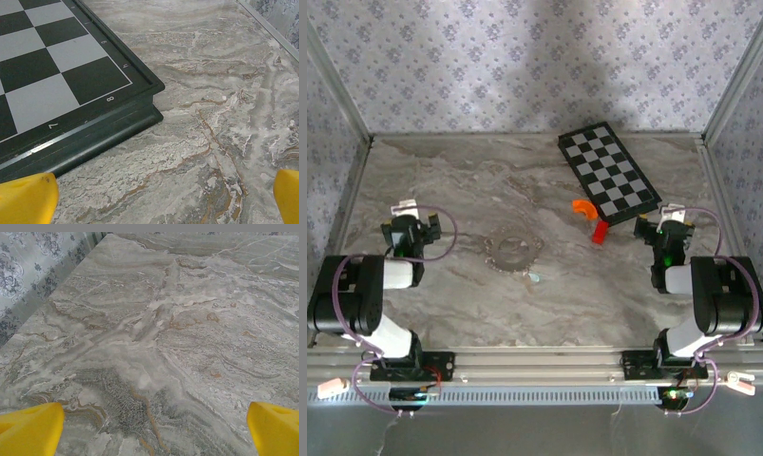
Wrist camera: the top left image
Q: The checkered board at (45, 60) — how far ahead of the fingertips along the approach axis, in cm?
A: approx. 10.6 cm
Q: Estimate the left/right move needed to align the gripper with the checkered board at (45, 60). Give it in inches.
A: left by 3.8 in
